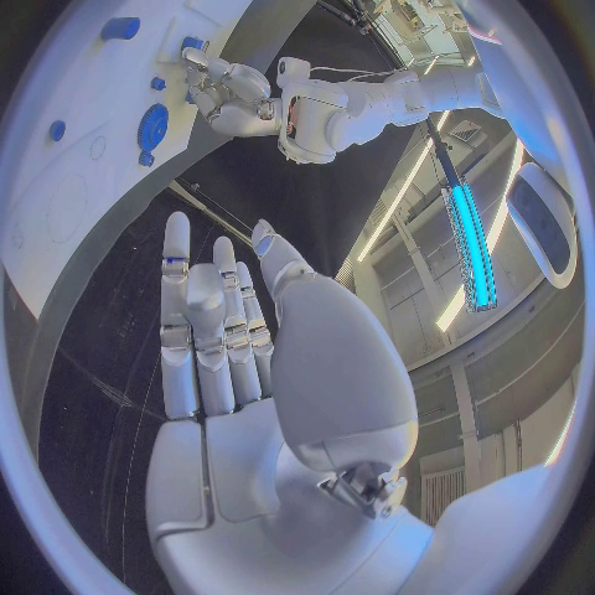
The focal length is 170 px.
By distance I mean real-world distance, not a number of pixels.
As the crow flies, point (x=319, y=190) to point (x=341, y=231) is 0.35 meters.
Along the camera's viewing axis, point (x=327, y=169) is 1.06 meters out.
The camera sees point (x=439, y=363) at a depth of 1.32 meters.
